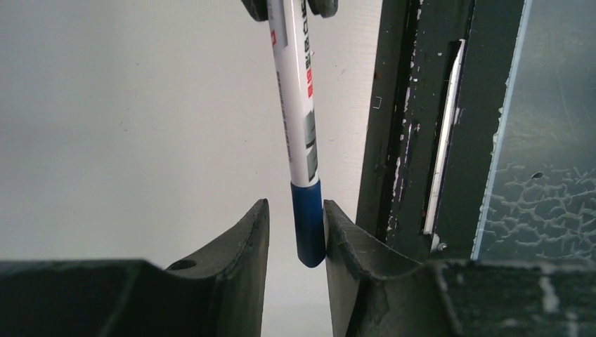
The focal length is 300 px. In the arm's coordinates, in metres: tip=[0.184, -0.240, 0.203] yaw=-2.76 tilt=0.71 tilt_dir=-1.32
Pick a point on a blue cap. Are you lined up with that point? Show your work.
Blue cap: at (307, 200)
Spot straight below the gripper: (296, 205)
Error right in the picture ≈ 0.000 m
Error up in the picture ≈ 0.014 m
Picture right, in the arm's axes = (cos(yaw), sin(yaw)) = (cos(-2.76), sin(-2.76)) = (-0.928, -0.372)
Picture up, in the arm's axes = (-sin(yaw), cos(yaw)) = (0.372, -0.928)
Move = error right × picture right + error up × picture up = 0.000 × (-0.928, -0.372) + 0.014 × (0.372, -0.928) = (0.005, -0.013) m
Goal = tip + move = (0.184, -0.240) + (0.005, -0.013) = (0.189, -0.253) m
Length of the move = √(0.005² + (-0.013)²) = 0.014 m
Lined up (within 0.02 m)? 0.014 < 0.02, so yes
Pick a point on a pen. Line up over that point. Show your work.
Pen: at (290, 22)
Spot straight below the gripper: (296, 205)
Error right in the picture ≈ -0.006 m
Error up in the picture ≈ 0.067 m
Picture right, in the arm's axes = (cos(yaw), sin(yaw)) = (cos(-2.76), sin(-2.76)) = (-0.928, -0.372)
Picture up, in the arm's axes = (-sin(yaw), cos(yaw)) = (0.372, -0.928)
Move = error right × picture right + error up × picture up = -0.006 × (-0.928, -0.372) + 0.067 × (0.372, -0.928) = (0.030, -0.060) m
Goal = tip + move = (0.184, -0.240) + (0.030, -0.060) = (0.214, -0.300) m
Length of the move = √(0.030² + (-0.060)²) = 0.067 m
Already lined up (within 0.02 m)? 0.067 ≥ 0.02, so no
